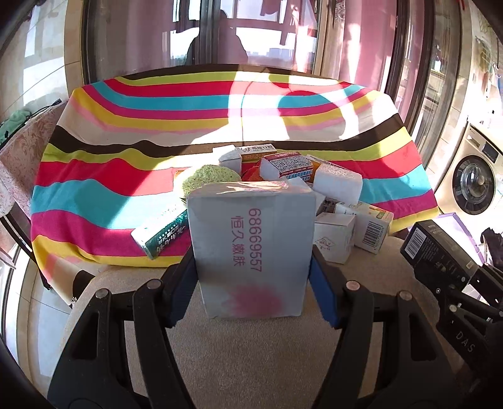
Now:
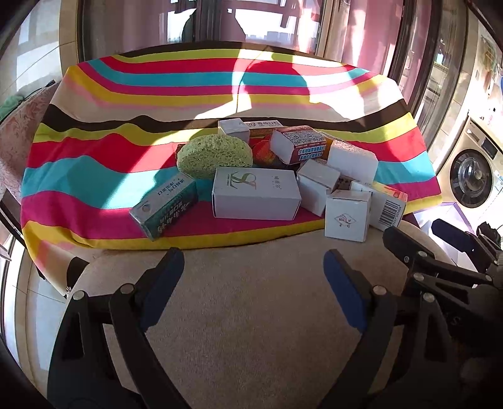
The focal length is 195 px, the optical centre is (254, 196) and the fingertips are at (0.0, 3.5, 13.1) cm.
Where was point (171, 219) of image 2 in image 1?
[168, 241]
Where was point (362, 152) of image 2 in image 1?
[348, 174]
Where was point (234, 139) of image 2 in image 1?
[223, 168]
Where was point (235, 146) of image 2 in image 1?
[223, 175]
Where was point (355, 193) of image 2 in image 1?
[339, 215]
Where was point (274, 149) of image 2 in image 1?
[263, 176]
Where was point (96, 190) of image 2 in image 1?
[101, 211]
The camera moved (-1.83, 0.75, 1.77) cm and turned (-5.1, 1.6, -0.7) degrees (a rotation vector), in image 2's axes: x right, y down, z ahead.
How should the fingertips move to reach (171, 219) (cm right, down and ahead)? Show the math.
Same point in image 1: (168, 241)
Lens distortion: small
Corrected for the turn = (168, 241) rotated by (5.1, -1.6, 0.7) degrees = (162, 222)
Disparity in x = 162 - 171 = -9 px, too small to triangulate
Estimated depth ≈ 17.4 cm
Right of the camera ≈ -8.0 cm
Down from the camera ≈ 2.2 cm
From the fingertips = (right, down, depth) - fingertips = (-8.0, 2.2, 17.4) - (0.0, 3.5, 13.1) = (-8.0, -1.3, 4.3) cm
Between the fingers? no
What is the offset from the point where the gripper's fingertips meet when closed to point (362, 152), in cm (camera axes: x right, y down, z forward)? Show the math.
Same point in image 1: (348, 174)
Lens distortion: too large to triangulate
Estimated depth ≈ 20.5 cm
Right of the camera ≈ 13.2 cm
Down from the camera ≈ -5.4 cm
From the fingertips = (right, down, depth) - fingertips = (13.2, -5.4, 20.5) - (0.0, 3.5, 13.1) = (13.2, -8.9, 7.4) cm
Between the fingers? no
